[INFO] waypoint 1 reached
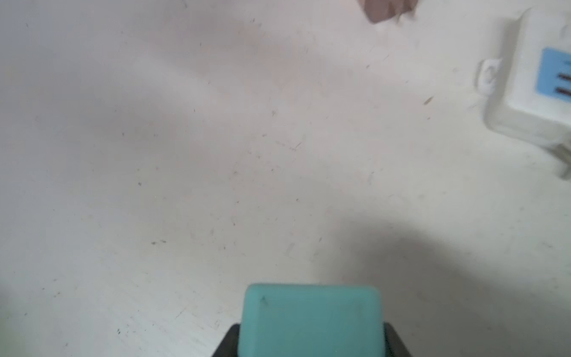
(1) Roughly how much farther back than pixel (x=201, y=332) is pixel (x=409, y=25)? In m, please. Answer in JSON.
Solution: {"estimate_m": 0.046}
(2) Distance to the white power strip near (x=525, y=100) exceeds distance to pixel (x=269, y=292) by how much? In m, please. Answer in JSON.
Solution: {"estimate_m": 0.070}
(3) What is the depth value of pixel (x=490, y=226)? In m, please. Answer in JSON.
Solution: {"estimate_m": 0.163}
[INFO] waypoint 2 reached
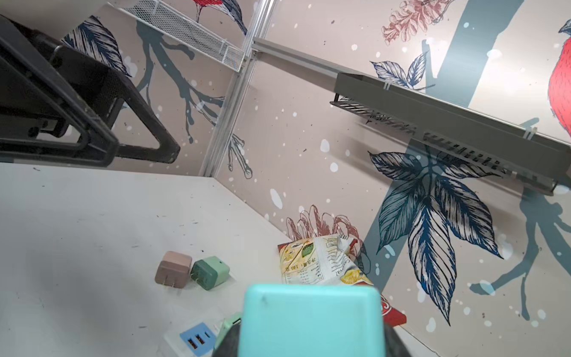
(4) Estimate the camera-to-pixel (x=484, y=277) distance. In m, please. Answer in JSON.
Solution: {"estimate_m": 0.533}
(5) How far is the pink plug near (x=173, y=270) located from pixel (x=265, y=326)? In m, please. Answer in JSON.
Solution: {"estimate_m": 0.392}
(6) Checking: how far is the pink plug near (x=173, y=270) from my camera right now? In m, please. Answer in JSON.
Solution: {"estimate_m": 0.430}
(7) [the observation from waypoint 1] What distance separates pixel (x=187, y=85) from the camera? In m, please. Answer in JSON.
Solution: {"estimate_m": 0.239}
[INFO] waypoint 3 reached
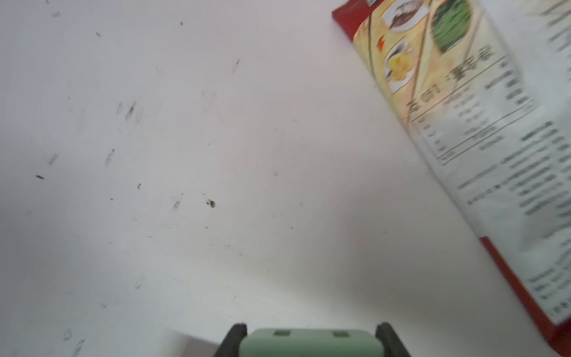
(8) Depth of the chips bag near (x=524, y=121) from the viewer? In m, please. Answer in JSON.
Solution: {"estimate_m": 0.176}
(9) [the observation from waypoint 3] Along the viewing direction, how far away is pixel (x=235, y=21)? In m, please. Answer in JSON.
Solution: {"estimate_m": 0.261}
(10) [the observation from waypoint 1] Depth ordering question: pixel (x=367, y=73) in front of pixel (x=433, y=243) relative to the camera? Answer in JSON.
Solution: {"estimate": false}
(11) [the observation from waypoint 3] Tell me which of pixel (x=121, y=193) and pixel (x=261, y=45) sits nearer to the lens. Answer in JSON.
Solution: {"estimate": "pixel (x=121, y=193)"}
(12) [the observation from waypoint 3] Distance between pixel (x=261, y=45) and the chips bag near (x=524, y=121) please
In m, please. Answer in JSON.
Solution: {"estimate_m": 0.208}
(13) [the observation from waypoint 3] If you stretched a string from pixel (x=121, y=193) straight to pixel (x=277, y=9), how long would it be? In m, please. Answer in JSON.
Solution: {"estimate_m": 0.196}
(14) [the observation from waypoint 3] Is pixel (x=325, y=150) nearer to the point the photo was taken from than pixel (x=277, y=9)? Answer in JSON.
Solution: {"estimate": true}
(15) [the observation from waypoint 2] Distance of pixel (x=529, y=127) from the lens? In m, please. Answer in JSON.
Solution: {"estimate_m": 0.502}
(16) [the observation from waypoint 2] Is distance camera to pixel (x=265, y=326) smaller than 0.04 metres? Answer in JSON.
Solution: {"estimate": false}
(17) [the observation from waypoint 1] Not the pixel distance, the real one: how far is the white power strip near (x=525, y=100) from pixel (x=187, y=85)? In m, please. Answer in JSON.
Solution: {"estimate_m": 0.235}
